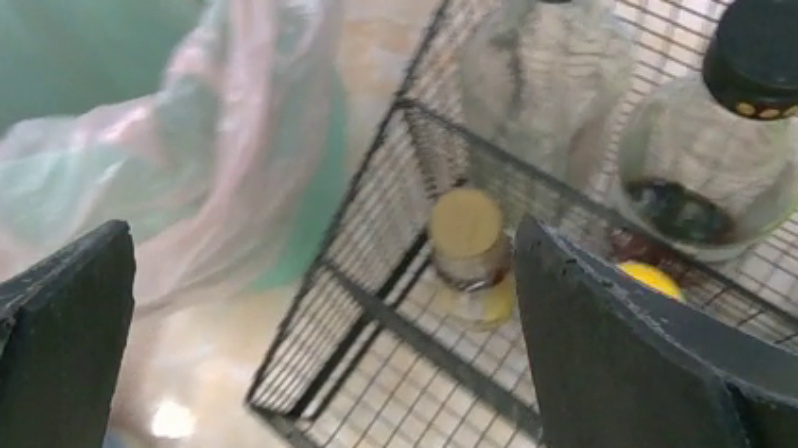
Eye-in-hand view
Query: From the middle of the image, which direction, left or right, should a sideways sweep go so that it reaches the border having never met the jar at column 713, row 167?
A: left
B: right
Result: A: left
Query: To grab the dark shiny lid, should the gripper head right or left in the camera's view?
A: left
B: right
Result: B: right
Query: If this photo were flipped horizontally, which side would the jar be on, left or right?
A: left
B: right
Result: A: left
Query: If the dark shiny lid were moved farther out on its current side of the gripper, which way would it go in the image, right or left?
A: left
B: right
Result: B: right
